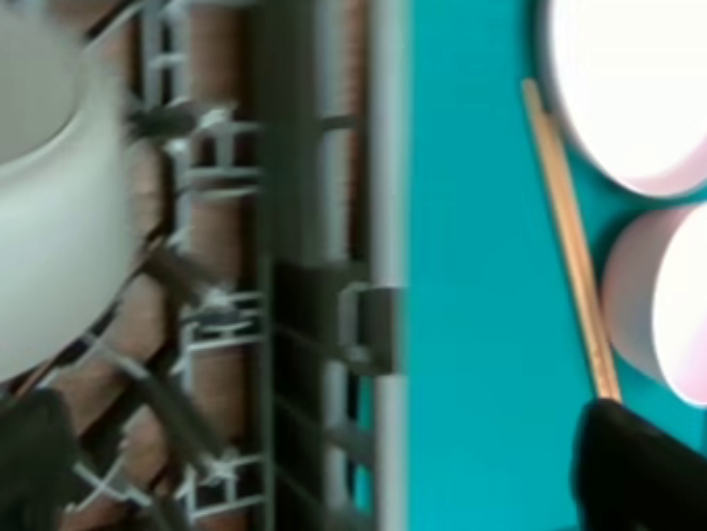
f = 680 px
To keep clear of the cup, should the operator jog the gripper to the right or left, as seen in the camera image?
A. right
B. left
B.
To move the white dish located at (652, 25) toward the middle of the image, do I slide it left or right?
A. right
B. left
B.
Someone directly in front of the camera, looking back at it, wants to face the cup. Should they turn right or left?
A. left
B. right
A.
